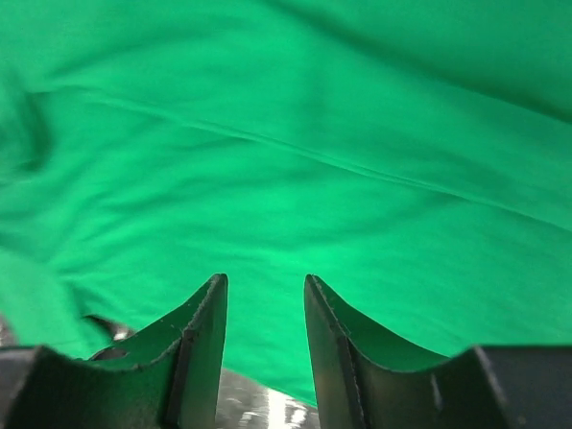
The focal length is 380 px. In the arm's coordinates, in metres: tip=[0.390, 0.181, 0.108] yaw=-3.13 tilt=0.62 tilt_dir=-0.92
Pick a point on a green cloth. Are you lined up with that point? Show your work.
Green cloth: pixel (376, 146)
Going straight down, the gripper lands at: (327, 212)
Gap right in the image ≈ 0.026 m
Gap up in the image ≈ 0.042 m
Image right, in the arm's axes = (cos(yaw), sin(yaw)) = (cos(-3.13), sin(-3.13)) = (-1.000, -0.012)
Image up, in the arm's axes = (-sin(yaw), cos(yaw)) = (0.012, -1.000)
Move = gap right * image right + gap up * image up = 0.026 * (-1.000, -0.012) + 0.042 * (0.012, -1.000) = (-0.025, -0.042) m
Target = tip + move = (0.390, 0.181) + (-0.025, -0.042) = (0.365, 0.139) m
Length of the move = sqrt((-0.025)^2 + (-0.042)^2) = 0.049 m
Lined up (within 0.02 m)? 0.049 >= 0.02, so no
